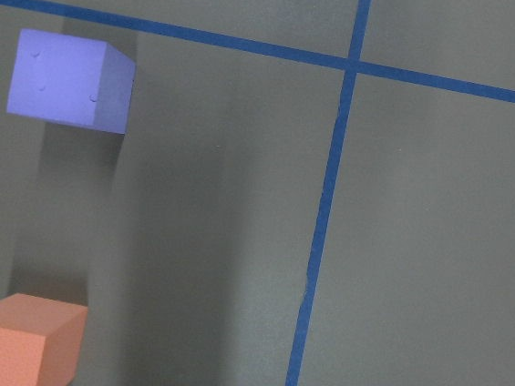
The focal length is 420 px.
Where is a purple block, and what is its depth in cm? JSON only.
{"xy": [71, 80], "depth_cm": 29.4}
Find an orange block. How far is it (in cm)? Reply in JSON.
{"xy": [41, 330], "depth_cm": 29.7}
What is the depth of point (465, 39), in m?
0.364
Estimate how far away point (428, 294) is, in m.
0.361
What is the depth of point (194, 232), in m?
0.356
